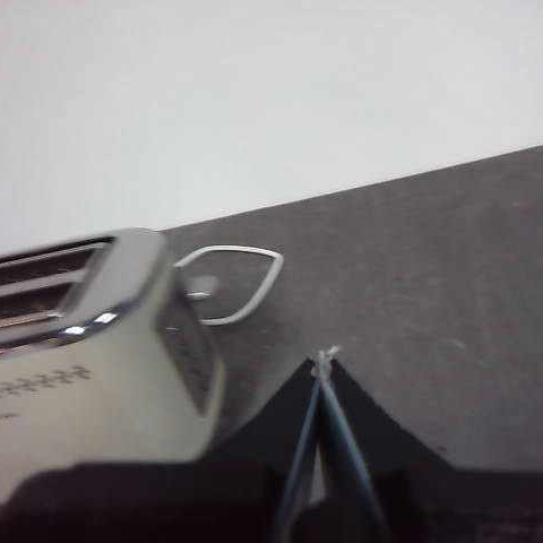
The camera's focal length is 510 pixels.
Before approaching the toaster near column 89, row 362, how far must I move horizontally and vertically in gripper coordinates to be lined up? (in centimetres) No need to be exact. left by 16 centimetres, then down by 11 centimetres
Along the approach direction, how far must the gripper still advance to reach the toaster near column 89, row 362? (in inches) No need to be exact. 7 inches
